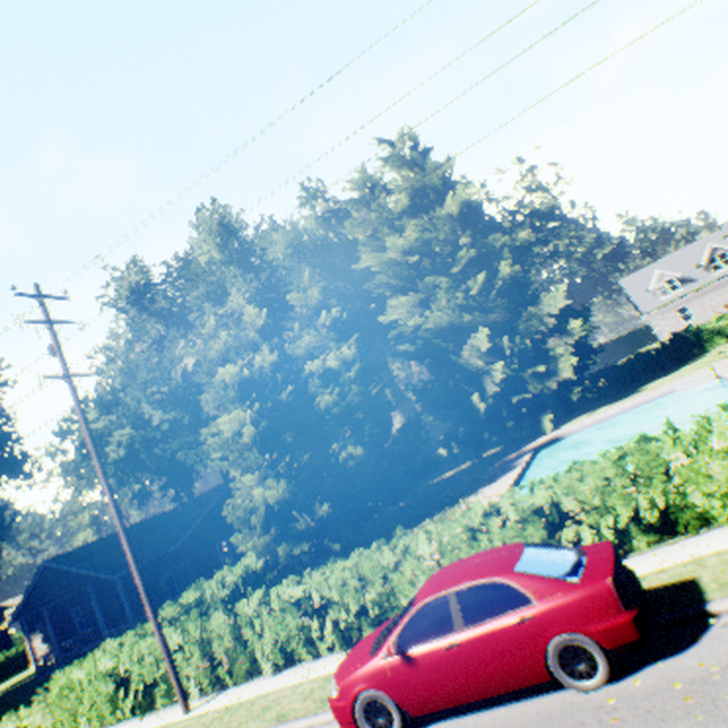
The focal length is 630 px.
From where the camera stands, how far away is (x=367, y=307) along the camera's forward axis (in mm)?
77756

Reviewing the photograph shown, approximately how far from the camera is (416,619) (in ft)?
32.6

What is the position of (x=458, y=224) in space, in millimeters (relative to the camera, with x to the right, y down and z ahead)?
(6390, -10290, 46208)

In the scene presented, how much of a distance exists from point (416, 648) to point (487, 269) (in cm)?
4191

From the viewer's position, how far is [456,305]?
45778 millimetres

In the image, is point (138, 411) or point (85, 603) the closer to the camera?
point (85, 603)

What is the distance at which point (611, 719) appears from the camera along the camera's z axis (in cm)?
824

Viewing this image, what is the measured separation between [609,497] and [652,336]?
79819 millimetres

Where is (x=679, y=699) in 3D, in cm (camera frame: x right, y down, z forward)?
(334, 361, 809)

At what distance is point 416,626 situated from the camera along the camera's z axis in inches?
390

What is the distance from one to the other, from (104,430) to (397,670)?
143ft

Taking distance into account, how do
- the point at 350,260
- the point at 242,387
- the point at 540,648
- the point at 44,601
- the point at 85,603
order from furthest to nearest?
the point at 350,260
the point at 85,603
the point at 44,601
the point at 242,387
the point at 540,648

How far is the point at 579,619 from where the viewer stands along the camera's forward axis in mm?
9047

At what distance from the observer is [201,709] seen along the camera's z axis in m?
15.4

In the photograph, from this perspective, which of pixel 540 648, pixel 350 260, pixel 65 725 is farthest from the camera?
pixel 350 260

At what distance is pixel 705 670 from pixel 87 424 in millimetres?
14001

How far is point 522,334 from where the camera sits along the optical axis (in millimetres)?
46097

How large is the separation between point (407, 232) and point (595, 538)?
35.1 meters

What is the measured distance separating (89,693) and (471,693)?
13.0 meters

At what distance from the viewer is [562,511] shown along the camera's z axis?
14.2 meters

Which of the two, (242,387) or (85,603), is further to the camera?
(85,603)

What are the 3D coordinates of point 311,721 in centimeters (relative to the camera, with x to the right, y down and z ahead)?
(-108, 619, 1182)

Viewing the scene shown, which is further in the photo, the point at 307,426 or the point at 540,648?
the point at 307,426
